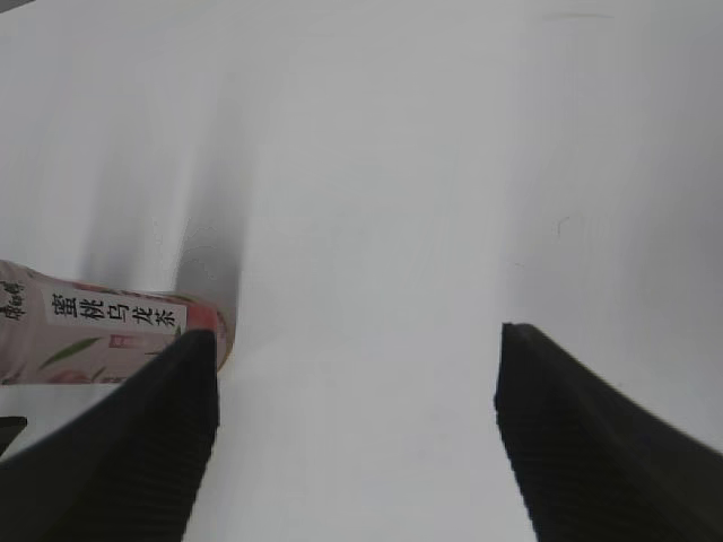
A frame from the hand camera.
1. What is the distance between the camera and the spot at pixel [603, 263]? A rough figure will do.
I'd estimate 281 mm.
2. Give me the direct distance from the spot at pixel [425, 107] to the spot at pixel [659, 330]. A rough figure will do.
Roughly 181 mm.
3. From this vantage point, how far off is the spot at pixel [321, 361]? A rough figure will do.
Around 346 mm.
4. depth from camera for the spot at pixel [647, 309]
A rough figure will do.
The depth is 268 mm.
5. I'm trying to figure out how much farther back the spot at pixel [15, 35] is than the spot at pixel [425, 107]. Any idea? A rough figure will do.
240 mm, approximately.
6. camera distance: the spot at pixel [70, 162] less than the spot at pixel [659, 330]? Answer yes or no.
no
